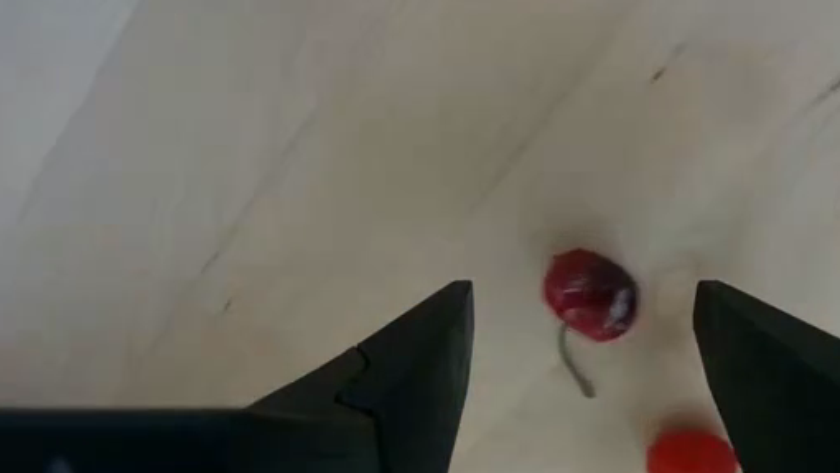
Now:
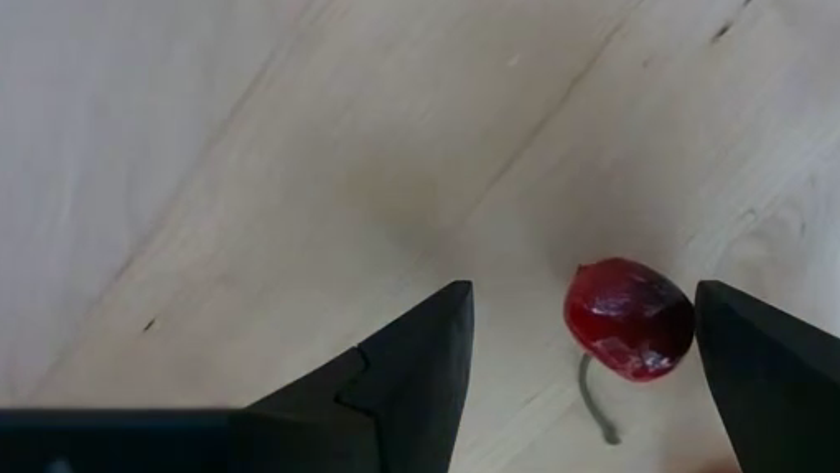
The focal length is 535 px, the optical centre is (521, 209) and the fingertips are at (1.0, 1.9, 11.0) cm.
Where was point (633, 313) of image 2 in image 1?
[594, 290]
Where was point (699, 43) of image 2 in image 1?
[642, 81]
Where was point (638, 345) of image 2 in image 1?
[598, 313]
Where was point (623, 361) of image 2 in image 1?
[587, 326]
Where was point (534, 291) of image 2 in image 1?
[520, 274]
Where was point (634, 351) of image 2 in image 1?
[596, 318]
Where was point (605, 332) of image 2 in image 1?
[572, 304]
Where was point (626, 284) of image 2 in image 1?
[588, 268]
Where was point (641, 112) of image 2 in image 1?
[598, 135]
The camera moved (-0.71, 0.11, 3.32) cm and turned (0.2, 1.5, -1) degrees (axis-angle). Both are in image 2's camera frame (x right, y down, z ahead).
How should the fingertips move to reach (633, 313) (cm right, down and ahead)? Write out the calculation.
Match in image 1: (594, 290)
Lens distortion: small
With the camera's turn undone = (594, 290) rotated by (-0.2, -1.5, 1) degrees = (578, 293)
Shift in x = 578 − 633 = -55 px
Pixels from centre = 578 − 521 = 57 px
Depth = (focal length × move right − pixels from centre × move ahead) / shift = (535 × (-0.71) − 57 × 3.32) / (-55) = (-379.85 − 189.24) / (-55) = -569.09 / (-55) = 10.3 cm
Right of the camera = (x − centre x) × depth / focal length = (633 − 521) × 10.3 / 535 = 2.2 cm
Down from the camera = (y − centre y) × depth / focal length = (313 − 209) × 10.3 / 535 = 2.0 cm
From the fingertips = (right, down, depth) − fingertips = (2.2, 2.0, 10.3) − (1.0, 1.9, 11.0) = (1.2, 0.1, -0.7) cm
Between the fingers? yes
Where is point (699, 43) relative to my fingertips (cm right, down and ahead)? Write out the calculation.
Match in image 1: (642, 81)
Lens distortion: small
With the camera's turn undone = (642, 81) rotated by (-0.2, -1.5, 1) degrees = (629, 86)
Shift in x = 629 − 699 = -70 px
Pixels from centre = 629 − 521 = 108 px
Depth = (focal length × move right − pixels from centre × move ahead) / shift = (535 × (-0.71) − 108 × 3.32) / (-70) = (-379.85 − 358.56) / (-70) = -738.41 / (-70) = 10.5 cm
Right of the camera = (x − centre x) × depth / focal length = (699 − 521) × 10.5 / 535 = 3.5 cm
Down from the camera = (y − centre y) × depth / focal length = (43 − 209) × 10.5 / 535 = -3.3 cm
From the fingertips = (right, down, depth) − fingertips = (3.5, -3.3, 10.5) − (1.0, 1.9, 11.0) = (2.5, -5.2, -0.5) cm
Between the fingers? no
